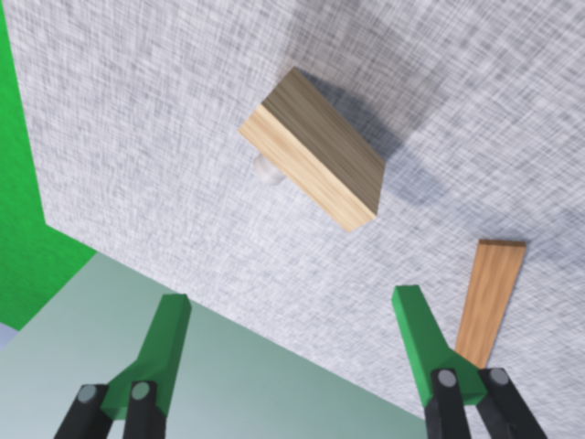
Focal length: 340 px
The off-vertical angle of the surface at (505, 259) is 90 degrees.
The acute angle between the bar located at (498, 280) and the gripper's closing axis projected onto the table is 80 degrees.
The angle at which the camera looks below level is 45 degrees.
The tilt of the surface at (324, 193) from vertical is 90 degrees.
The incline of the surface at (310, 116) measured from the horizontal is 90 degrees.
